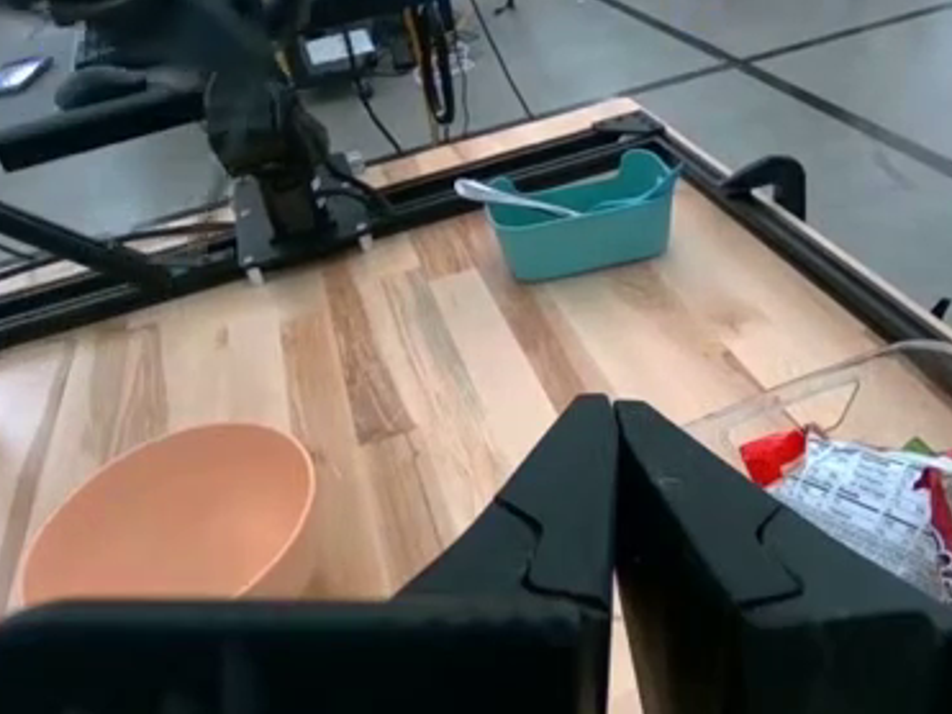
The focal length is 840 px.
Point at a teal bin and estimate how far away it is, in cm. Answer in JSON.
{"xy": [555, 247], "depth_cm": 67.9}
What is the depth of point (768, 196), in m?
0.74
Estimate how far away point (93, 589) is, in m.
0.44
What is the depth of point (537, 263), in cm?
68.5
